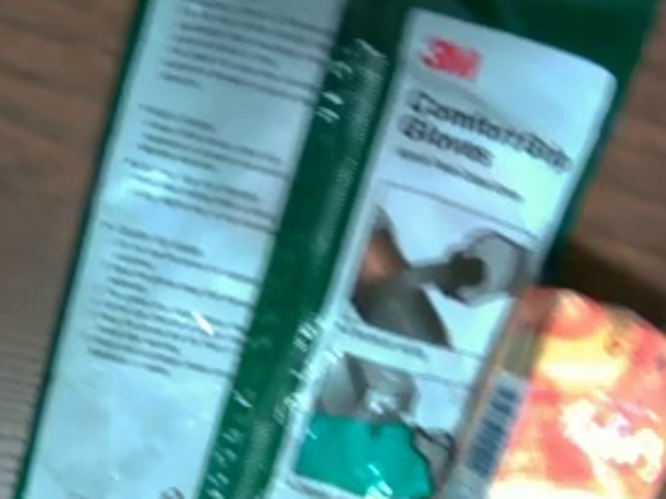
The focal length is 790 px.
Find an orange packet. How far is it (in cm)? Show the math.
Pixel: (589, 393)
Edges: (474, 397), (662, 482)
Apparent size = sqrt((662 - 474)^2 + (482 - 397)^2) = 206 px
Real size: about 5.7 cm
Distance from the camera = focal length * real size / apparent size = 790 * 5.7 / 206 = 21.9 cm
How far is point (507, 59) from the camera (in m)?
0.212
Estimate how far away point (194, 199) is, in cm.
21.8
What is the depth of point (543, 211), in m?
0.222
